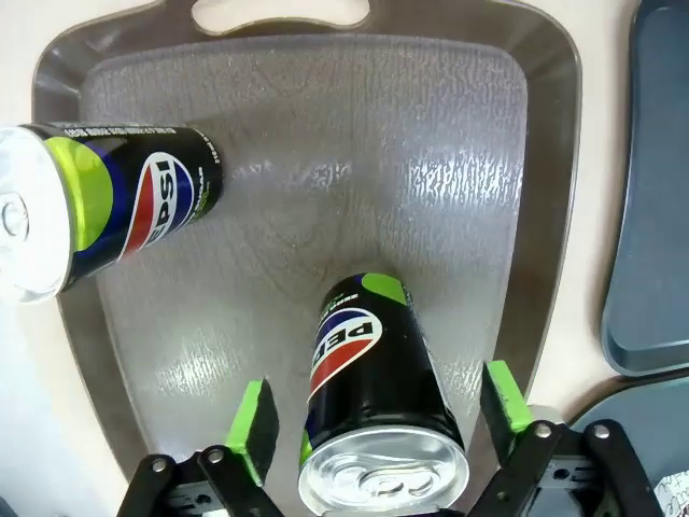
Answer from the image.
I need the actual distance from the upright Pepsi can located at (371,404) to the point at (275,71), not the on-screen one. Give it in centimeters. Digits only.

15

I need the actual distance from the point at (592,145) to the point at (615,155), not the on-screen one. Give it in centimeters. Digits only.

2

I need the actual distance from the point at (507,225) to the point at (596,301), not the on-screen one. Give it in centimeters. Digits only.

9

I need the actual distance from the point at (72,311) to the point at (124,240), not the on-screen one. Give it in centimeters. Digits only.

15

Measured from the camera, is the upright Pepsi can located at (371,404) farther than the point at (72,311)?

No.

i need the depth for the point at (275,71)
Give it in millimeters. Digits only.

171

